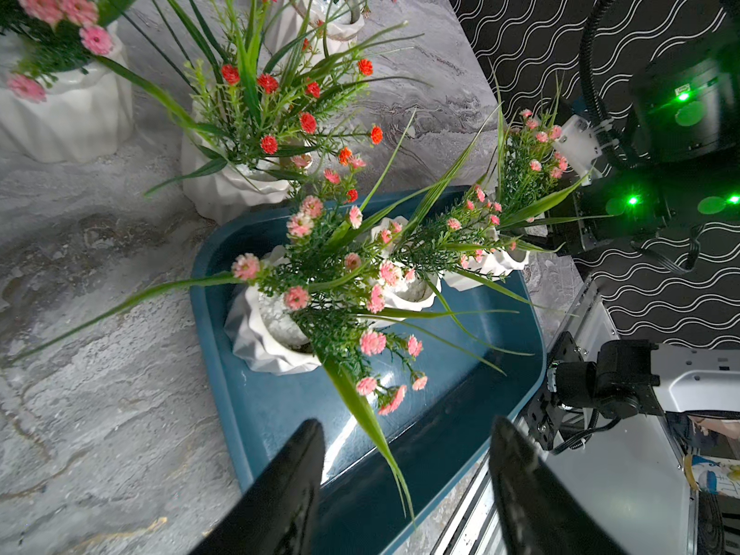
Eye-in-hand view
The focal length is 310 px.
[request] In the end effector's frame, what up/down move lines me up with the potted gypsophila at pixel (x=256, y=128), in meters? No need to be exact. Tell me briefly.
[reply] Move 0.07 m up.
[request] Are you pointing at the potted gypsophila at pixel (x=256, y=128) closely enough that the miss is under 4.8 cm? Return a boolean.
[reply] False
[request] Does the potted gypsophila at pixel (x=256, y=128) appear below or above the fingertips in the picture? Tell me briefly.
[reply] The potted gypsophila at pixel (x=256, y=128) appears above the fingertips in the picture.
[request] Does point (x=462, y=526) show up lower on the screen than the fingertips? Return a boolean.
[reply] True.
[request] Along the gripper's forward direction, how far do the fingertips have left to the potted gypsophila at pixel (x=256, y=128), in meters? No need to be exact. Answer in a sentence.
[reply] To be level with the potted gypsophila at pixel (x=256, y=128), the gripper must still advance 0.13 m.
